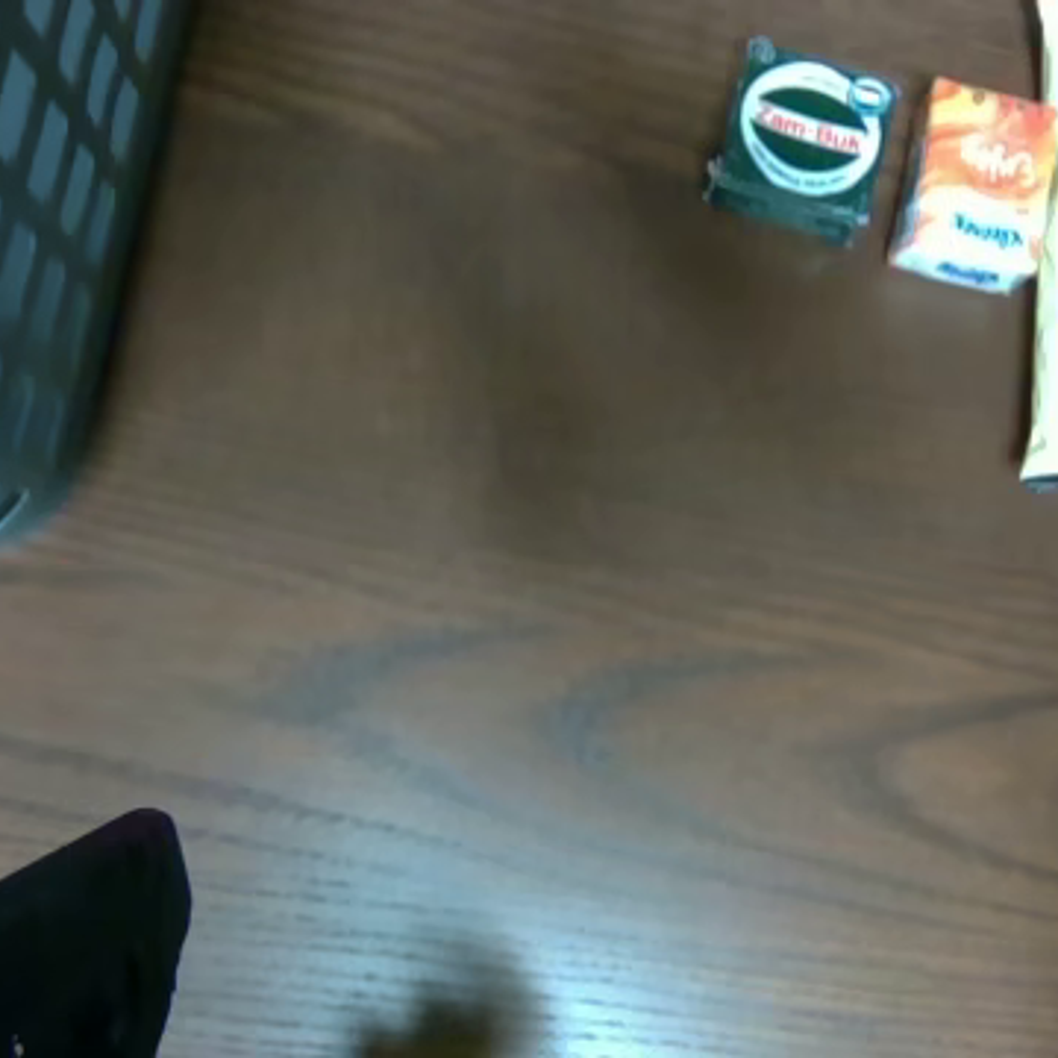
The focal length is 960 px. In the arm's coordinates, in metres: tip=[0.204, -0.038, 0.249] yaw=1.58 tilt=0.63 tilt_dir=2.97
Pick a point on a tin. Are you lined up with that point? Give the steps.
Tin: at (809, 139)
Where the gripper would land if lowered vertically: (543, 735)
Offset right in the picture ≈ 0.094 m
Offset up in the picture ≈ 0.225 m
Picture right, in the arm's axes = (cos(yaw), sin(yaw)) = (cos(1.58), sin(1.58)) = (-0.009, 1.000)
Picture up, in the arm's axes = (-sin(yaw), cos(yaw)) = (-1.000, -0.009)
Move = offset right · picture right + offset up · picture up = 0.094 · (-0.009, 1.000) + 0.225 · (-1.000, -0.009) = (-0.226, 0.092) m
Goal = tip + move = (0.204, -0.038) + (-0.226, 0.092) = (-0.022, 0.054) m
Length of the move = √((-0.226)² + 0.092²) = 0.244 m
Lined up (within 0.02 m)? 0.244 ≥ 0.02, so no
